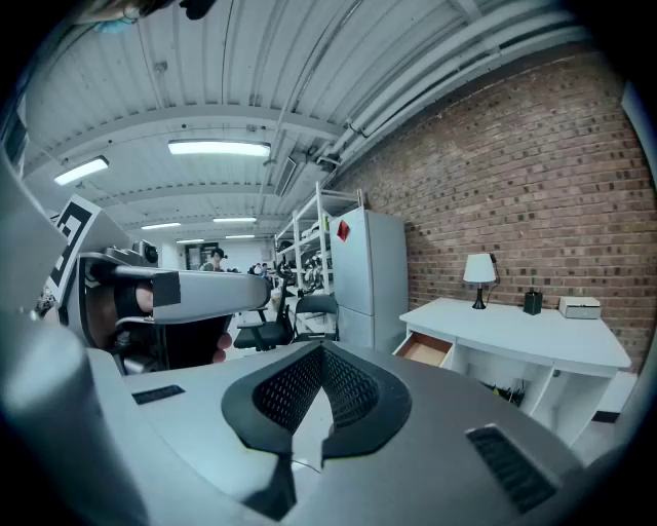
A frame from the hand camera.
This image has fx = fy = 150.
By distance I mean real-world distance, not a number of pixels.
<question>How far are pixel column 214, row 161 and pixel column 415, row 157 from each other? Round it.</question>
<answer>2.8 meters.</answer>
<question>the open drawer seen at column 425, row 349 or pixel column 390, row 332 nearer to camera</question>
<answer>The open drawer seen at column 425, row 349.</answer>
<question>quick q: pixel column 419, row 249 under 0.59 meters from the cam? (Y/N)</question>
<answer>N.</answer>
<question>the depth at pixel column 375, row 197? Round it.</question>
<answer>1.7 meters.</answer>
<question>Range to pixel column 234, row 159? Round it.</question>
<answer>2.0 meters.</answer>
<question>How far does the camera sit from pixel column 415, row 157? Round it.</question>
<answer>1.2 meters.</answer>
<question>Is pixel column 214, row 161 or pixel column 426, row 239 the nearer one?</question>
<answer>Pixel column 426, row 239.</answer>
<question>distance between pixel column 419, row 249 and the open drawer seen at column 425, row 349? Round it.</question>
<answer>0.9 meters.</answer>
